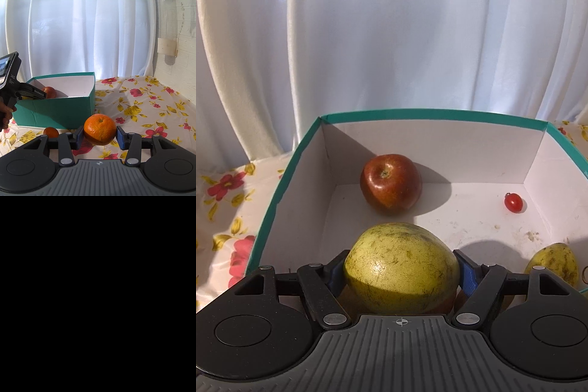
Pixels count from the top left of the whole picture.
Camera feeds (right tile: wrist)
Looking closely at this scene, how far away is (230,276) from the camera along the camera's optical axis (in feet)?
0.691

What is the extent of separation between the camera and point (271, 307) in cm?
6.2

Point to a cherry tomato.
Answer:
(513, 202)

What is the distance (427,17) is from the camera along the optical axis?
0.257m

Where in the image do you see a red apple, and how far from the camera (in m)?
(391, 184), 0.236 m

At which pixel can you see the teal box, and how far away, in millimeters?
(430, 115), 237 millimeters

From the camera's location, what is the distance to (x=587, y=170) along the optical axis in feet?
0.559

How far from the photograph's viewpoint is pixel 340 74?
29.6cm

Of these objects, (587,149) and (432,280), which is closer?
(432,280)

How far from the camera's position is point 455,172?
0.958 feet

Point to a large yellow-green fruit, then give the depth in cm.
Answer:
(400,265), 9.5 cm

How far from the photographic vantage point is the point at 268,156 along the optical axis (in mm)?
362

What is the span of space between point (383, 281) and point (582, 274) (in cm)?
22.2

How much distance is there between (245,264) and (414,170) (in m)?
0.235

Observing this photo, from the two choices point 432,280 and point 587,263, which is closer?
point 432,280

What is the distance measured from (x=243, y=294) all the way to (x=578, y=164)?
0.972ft

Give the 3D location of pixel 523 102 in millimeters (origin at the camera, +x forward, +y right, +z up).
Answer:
(385, 273, 197)

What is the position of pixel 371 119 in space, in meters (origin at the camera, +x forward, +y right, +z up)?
(0.240, -0.023, 0.085)

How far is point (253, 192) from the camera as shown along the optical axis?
311 millimetres

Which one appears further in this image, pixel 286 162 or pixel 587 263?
pixel 286 162

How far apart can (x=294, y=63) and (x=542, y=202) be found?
386 millimetres
